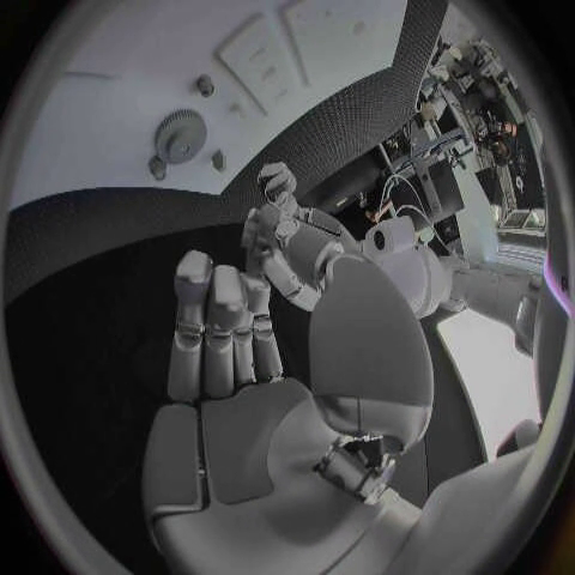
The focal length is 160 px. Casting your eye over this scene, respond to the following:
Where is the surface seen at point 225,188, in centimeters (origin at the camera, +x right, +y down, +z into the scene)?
(-12.0, -16.6, 30.1)

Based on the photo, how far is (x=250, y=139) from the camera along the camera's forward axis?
0.210 m

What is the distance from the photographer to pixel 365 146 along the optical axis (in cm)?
43.2

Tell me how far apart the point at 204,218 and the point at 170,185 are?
16.8 centimetres

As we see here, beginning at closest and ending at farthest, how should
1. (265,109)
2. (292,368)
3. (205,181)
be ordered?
(265,109) < (205,181) < (292,368)

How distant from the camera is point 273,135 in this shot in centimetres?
22.9

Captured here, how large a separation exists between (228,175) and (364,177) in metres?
1.187

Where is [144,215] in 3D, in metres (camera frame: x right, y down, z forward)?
(-0.230, -0.097, 0.198)

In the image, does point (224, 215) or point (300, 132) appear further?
point (224, 215)

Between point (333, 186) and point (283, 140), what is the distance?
3.426ft

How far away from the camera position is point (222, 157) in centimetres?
19.1

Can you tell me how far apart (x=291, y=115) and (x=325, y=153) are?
0.220 m

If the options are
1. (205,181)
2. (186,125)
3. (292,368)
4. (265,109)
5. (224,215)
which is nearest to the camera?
(186,125)

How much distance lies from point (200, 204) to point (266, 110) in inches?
7.93

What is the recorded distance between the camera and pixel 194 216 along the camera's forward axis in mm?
315

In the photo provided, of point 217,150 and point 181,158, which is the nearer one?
point 181,158

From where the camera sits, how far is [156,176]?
138 millimetres

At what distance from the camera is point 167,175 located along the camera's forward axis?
16.7cm

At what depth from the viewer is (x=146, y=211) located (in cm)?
19.6

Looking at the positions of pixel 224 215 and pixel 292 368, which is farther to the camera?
pixel 292 368

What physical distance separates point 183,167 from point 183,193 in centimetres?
6.3

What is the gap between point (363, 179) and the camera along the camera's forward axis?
1.051 metres

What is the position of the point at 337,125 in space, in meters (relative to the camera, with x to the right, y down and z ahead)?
(0.117, -0.284, 0.272)
